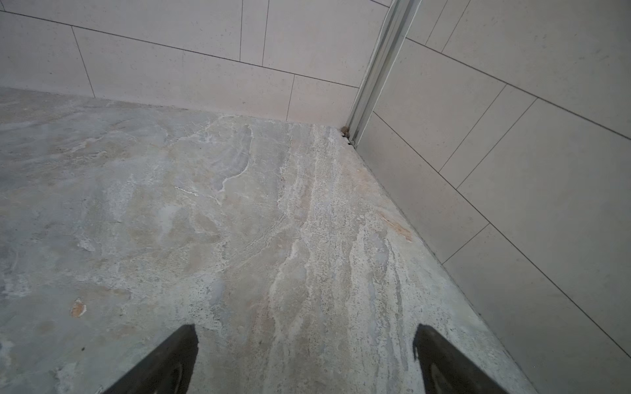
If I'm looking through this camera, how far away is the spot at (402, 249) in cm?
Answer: Approximately 26.5 centimeters.
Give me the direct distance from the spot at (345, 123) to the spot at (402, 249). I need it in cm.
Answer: Approximately 30.9 centimeters.
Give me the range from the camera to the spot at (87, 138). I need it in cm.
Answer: Approximately 26.6 centimeters.
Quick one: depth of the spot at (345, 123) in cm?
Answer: Approximately 48.5 centimeters.
